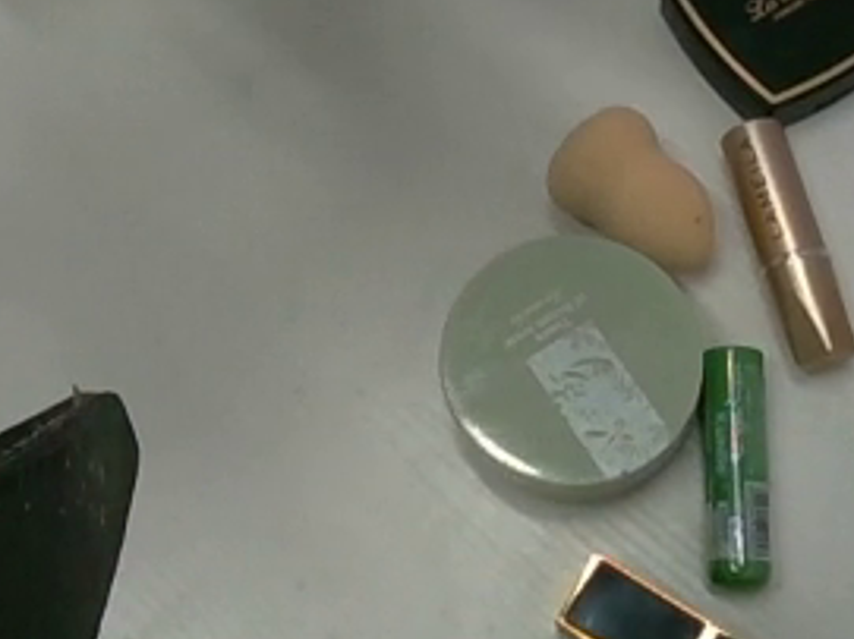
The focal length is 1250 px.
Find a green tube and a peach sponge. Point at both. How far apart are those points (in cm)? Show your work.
Green tube: at (732, 464), depth ≈ 35.0 cm
Peach sponge: at (631, 193), depth ≈ 37.0 cm
Offset in the image plane ≈ 8.1 cm
Depth offset = 37.0 − 35.0 = 2.0 cm
Total distance = √(offset in the image plane² + depth offset²) = √(8.1² + 2.0²) = 8.3 cm
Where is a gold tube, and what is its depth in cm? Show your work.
Pixel: (789, 243)
Edge pixels: (747, 120), (832, 367)
Span in the image = √((832 − 747)² + (367 − 120)²) = 261 px
True span ≈ 8.2 cm
Depth = focal length × true span / span in the image = 1250 × 8.2 / 261 = 39.3 cm
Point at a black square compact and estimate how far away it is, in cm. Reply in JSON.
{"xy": [789, 4], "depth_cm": 40.5}
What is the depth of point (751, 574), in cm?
34.1
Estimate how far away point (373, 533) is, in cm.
36.7
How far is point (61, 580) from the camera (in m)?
0.127
